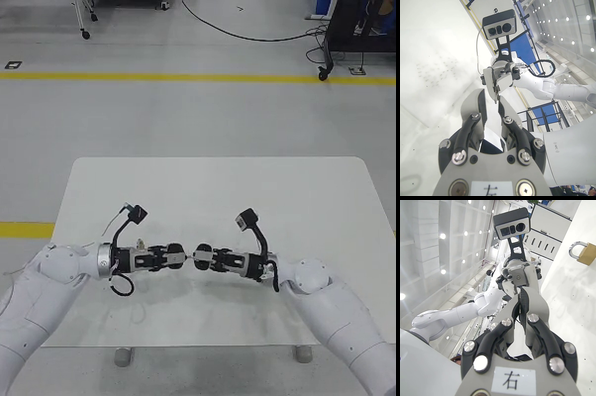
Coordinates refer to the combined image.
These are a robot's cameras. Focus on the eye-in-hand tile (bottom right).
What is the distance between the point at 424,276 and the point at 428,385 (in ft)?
15.01

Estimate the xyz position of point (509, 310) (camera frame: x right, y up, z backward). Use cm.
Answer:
(1.2, -1.3, -10.3)

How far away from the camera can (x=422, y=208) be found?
2.91 metres

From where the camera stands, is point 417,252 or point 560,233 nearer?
point 560,233

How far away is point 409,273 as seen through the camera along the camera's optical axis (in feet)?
11.58

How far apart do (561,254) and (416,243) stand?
14.012ft

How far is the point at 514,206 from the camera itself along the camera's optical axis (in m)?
5.38

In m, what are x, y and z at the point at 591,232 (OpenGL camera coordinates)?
(0.247, 0.175, -0.216)

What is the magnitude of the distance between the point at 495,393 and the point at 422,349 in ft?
1.52

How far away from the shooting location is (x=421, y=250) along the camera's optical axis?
351.2 centimetres

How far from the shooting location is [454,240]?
4498 millimetres

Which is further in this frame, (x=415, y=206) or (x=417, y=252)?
(x=417, y=252)

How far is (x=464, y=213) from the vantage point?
4.27 m

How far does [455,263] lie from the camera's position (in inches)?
204.82

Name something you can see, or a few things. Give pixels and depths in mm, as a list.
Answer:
- padlock (586, 252): 191 mm

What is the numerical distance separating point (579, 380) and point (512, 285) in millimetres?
219

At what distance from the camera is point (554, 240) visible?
67.32 inches

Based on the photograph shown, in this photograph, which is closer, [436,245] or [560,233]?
[560,233]
